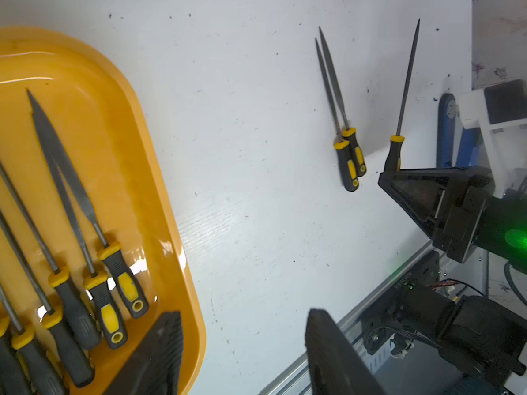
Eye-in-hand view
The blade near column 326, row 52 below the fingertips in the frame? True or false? False.
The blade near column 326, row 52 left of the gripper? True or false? False.
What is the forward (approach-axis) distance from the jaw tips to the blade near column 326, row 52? Approx. 0.283 m.
